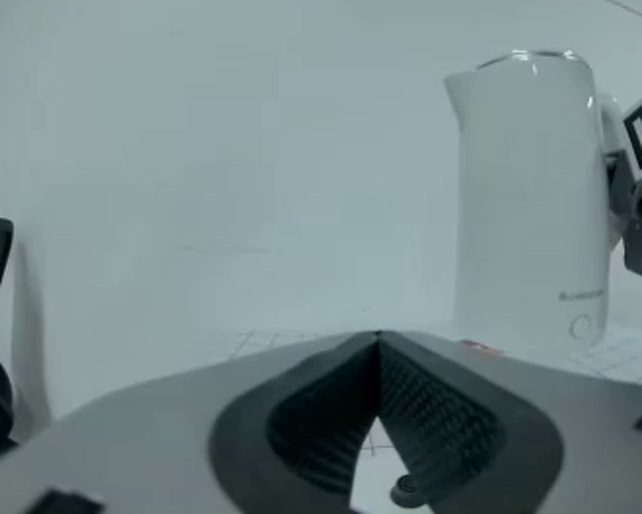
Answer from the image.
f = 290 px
[request] How far is it from the kettle at 528,203 over to the spot at pixel 214,162? (in centimeters) No need to be exact. Use a full sentence.
[reply] A straight line from the kettle at 528,203 to the spot at pixel 214,162 would be 74 cm long.
[request] Could you estimate how far the kettle at 528,203 is from the camera? (in centimeters) No need to be exact. Use a full sentence.
[reply] The image puts the kettle at 528,203 at a depth of 18 cm.
[request] How far away from the viewer does the spot at pixel 627,172 sit? (in centimeters) No need to be exact. Use a full sentence.
[reply] The estimated depth of the spot at pixel 627,172 from the camera is 16 cm.
[request] Depth reading at the spot at pixel 154,219? (in centimeters) No need to be exact. Use a full sentence.
[reply] The distance from the camera to the spot at pixel 154,219 is 76 cm.
[request] Of the spot at pixel 639,187 and the spot at pixel 294,279, which is a longer way from the camera? Use a full sentence.
[reply] Of the pair the spot at pixel 639,187 and the spot at pixel 294,279, the one farther out is the spot at pixel 294,279.
